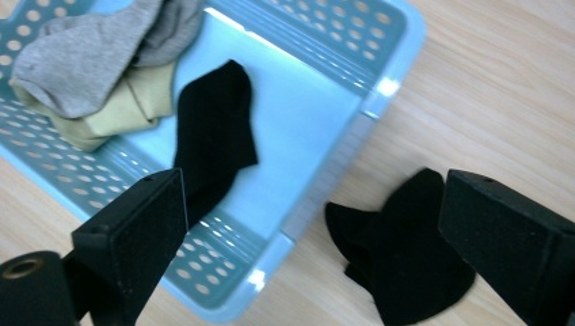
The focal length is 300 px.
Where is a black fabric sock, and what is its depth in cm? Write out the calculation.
Position in the image: (216, 146)
Edges: (208, 74), (218, 201)
Span in the image = √((218 − 208)² + (201 − 74)²) = 127 px
Actual span ≈ 10.1 cm
Distance = focal length × actual span / span in the image = 300 × 10.1 / 127 = 23.9 cm
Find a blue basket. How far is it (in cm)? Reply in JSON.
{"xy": [324, 52], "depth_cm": 24.7}
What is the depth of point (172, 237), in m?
0.085
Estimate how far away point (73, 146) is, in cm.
24.6
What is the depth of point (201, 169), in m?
0.212
